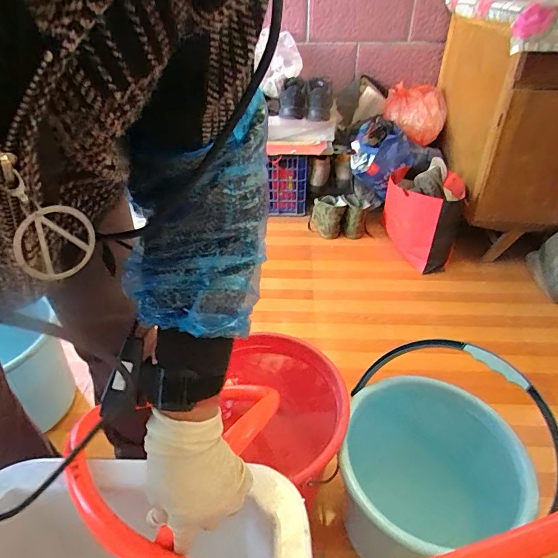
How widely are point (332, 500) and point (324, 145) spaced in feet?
3.916

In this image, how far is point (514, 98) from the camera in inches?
43.34

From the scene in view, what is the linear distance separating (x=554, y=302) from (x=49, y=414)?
4.669ft

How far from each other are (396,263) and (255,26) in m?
1.352

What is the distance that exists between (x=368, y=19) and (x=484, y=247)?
1013 millimetres

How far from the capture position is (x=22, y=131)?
140mm

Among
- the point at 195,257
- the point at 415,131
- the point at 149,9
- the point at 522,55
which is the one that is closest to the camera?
the point at 149,9

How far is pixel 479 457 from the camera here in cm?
66.4

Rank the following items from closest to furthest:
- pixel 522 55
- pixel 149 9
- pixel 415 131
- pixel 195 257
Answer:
pixel 149 9 < pixel 195 257 < pixel 522 55 < pixel 415 131

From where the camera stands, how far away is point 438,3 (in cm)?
149.3

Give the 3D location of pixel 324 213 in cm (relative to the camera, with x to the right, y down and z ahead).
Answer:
(17.6, -25.1, 151.2)

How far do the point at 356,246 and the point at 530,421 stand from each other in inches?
35.63

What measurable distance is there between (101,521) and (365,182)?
56.34 inches

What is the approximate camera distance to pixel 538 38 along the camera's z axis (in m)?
0.991

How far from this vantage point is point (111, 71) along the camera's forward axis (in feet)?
0.562

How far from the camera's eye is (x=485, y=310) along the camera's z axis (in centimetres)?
129.8

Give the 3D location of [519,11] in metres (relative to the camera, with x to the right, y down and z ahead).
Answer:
(0.617, -0.686, 1.009)

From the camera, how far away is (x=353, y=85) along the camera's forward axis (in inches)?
64.85

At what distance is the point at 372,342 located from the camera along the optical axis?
117.9cm

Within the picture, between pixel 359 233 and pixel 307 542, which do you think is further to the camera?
pixel 359 233

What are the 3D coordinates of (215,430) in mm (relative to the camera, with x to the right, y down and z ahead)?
(-59, 139, 362)

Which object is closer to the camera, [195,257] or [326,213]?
[195,257]

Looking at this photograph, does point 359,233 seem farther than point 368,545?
Yes
